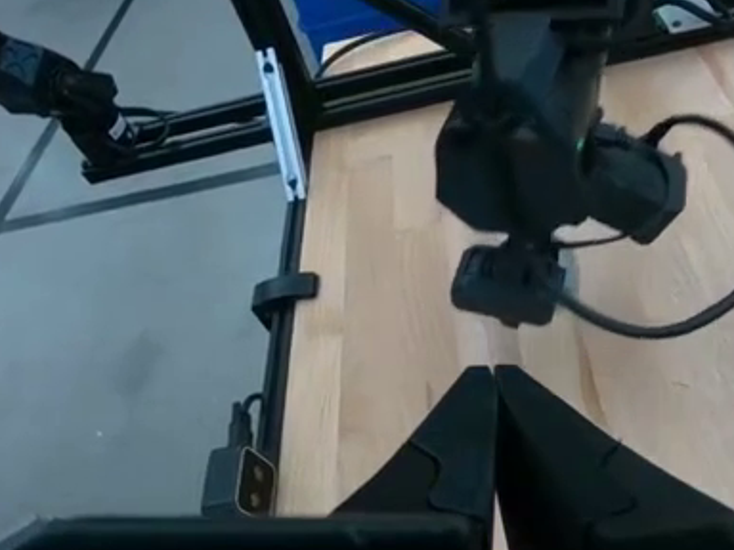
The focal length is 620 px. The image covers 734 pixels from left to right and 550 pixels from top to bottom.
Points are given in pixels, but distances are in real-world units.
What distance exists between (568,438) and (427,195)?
1.719 feet

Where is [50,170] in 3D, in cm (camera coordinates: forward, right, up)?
(255.1, -123.1, 40.8)

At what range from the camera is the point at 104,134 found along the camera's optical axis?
72.3 centimetres

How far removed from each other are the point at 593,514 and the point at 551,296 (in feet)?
0.873

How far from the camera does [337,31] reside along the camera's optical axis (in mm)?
2191

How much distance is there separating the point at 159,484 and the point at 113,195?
1.221 meters

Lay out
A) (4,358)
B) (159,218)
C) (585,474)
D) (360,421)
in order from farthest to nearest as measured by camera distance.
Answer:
(159,218) > (4,358) > (360,421) > (585,474)

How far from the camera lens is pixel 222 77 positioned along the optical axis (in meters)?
2.571

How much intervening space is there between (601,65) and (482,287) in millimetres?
120

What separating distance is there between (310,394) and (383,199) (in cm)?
21.3

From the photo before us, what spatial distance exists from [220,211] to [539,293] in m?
1.869

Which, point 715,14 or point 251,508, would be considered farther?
point 715,14

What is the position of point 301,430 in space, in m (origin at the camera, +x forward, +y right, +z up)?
(0.464, -0.048, -0.116)

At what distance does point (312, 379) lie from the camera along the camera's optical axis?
1.612 feet

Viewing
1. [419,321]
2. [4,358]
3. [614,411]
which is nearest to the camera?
[614,411]

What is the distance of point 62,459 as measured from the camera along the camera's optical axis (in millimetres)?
1597

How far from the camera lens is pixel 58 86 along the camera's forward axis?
672mm

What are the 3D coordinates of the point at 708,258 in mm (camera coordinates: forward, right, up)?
(450, 262, 13)

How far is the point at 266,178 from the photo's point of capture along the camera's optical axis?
6.972 feet

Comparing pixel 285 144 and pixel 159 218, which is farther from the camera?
pixel 159 218

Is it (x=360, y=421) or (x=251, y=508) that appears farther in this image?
(x=360, y=421)

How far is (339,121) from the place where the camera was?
2.292 ft

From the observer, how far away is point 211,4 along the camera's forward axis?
121.26 inches
